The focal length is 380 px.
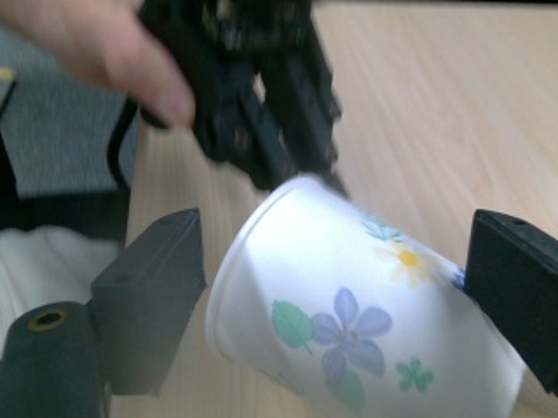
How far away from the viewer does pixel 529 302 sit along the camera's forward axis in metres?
0.071

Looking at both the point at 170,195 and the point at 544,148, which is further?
the point at 544,148

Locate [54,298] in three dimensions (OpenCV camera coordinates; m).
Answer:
(-0.148, 0.060, 0.259)

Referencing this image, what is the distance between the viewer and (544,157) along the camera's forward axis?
29.9cm

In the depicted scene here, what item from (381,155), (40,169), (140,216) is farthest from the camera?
(40,169)

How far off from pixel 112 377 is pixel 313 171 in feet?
0.403

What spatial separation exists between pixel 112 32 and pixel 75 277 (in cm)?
19.8

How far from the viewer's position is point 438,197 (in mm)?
266

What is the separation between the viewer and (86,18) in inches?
5.98

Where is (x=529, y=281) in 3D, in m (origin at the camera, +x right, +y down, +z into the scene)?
(0.049, 0.014, 0.071)

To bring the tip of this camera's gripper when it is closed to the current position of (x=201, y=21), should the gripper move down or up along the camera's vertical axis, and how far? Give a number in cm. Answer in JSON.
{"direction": "up", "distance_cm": 7.4}

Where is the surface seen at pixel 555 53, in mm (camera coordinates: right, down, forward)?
(310, -175, 404)

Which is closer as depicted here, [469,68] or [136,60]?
[136,60]

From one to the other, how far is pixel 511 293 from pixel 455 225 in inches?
7.48

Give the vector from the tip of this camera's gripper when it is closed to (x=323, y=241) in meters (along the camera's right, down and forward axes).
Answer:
(-0.004, 0.002, -0.018)

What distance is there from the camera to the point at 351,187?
26.7 centimetres

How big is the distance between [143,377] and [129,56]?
0.386 ft

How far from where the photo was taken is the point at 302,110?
0.543ft

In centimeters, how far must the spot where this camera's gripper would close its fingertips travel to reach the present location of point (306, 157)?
6.7

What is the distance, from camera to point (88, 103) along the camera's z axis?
1.278m

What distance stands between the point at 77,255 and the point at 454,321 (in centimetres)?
29.5

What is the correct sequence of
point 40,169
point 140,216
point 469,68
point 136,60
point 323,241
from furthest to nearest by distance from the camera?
1. point 40,169
2. point 469,68
3. point 140,216
4. point 136,60
5. point 323,241

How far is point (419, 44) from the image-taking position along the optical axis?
0.393 meters

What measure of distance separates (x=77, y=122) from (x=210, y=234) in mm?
1185

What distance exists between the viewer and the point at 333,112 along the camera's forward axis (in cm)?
17.3

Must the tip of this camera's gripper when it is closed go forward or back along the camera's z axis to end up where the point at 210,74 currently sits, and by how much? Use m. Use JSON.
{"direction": "forward", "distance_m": 0.025}

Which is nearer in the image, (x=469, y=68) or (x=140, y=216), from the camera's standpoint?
(x=140, y=216)
